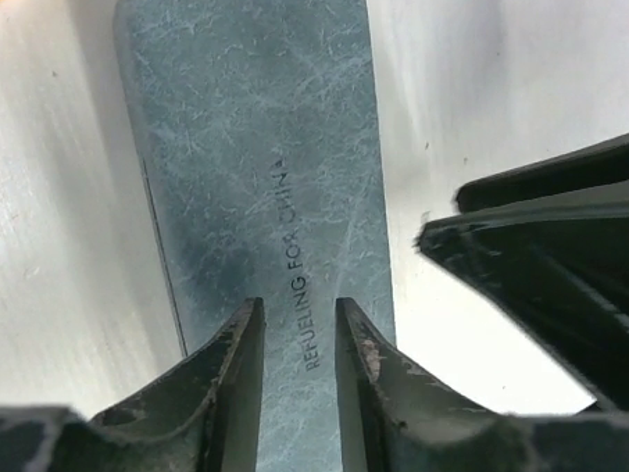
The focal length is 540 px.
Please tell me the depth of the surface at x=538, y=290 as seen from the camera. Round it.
Approx. 15 centimeters
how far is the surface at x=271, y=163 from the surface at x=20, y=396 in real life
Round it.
Approx. 11 centimeters
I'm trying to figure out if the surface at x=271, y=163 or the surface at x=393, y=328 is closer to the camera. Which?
The surface at x=271, y=163
